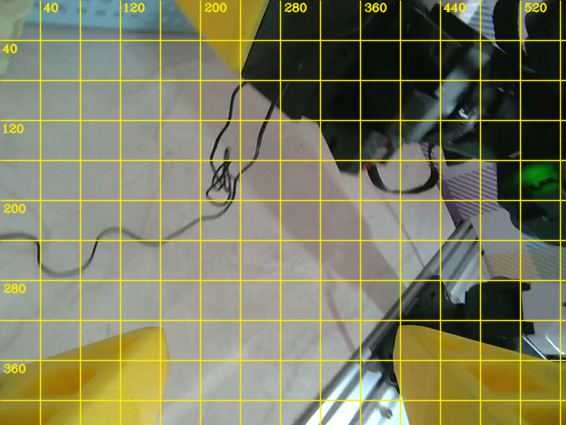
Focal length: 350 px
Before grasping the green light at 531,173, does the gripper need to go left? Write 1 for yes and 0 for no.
0
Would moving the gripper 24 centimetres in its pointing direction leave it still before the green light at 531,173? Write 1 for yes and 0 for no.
0
